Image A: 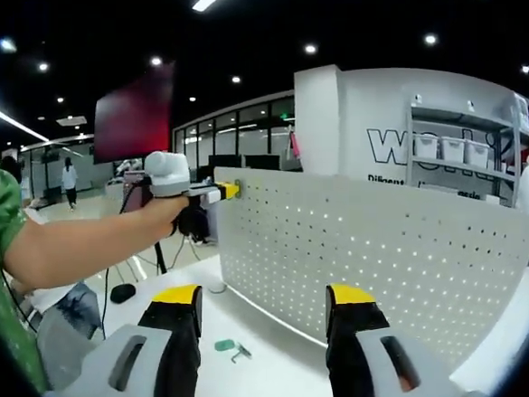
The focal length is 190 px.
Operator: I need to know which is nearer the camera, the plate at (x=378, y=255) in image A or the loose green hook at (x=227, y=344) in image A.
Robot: plate
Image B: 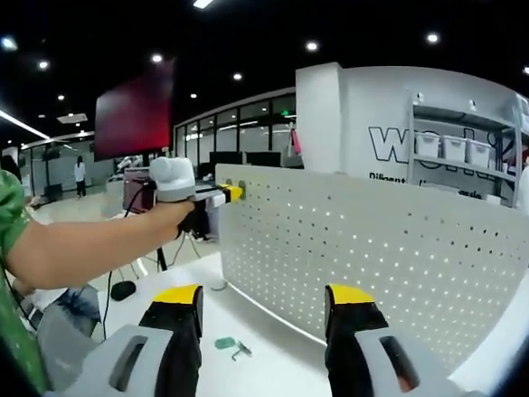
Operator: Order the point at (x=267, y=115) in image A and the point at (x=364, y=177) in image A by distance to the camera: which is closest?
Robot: point at (x=364, y=177) in image A
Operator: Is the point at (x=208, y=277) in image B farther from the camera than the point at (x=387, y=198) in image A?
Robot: Yes
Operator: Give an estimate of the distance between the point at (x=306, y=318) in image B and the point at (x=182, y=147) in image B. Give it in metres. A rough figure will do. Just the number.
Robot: 6.40
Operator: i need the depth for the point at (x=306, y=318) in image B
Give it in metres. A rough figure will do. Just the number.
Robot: 0.36
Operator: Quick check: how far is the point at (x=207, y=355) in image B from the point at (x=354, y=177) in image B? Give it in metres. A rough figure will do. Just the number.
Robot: 0.45
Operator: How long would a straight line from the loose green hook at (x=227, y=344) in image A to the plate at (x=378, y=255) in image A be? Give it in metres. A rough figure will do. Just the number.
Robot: 0.36
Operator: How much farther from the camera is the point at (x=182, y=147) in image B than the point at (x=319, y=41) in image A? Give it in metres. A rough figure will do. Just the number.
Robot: 3.85
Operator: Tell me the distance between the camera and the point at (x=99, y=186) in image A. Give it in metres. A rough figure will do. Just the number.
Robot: 3.97
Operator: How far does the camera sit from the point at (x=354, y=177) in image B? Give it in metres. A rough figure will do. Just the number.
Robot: 0.25
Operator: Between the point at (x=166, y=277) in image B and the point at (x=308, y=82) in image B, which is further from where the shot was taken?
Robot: point at (x=308, y=82) in image B
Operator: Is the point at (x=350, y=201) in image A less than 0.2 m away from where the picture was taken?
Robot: No
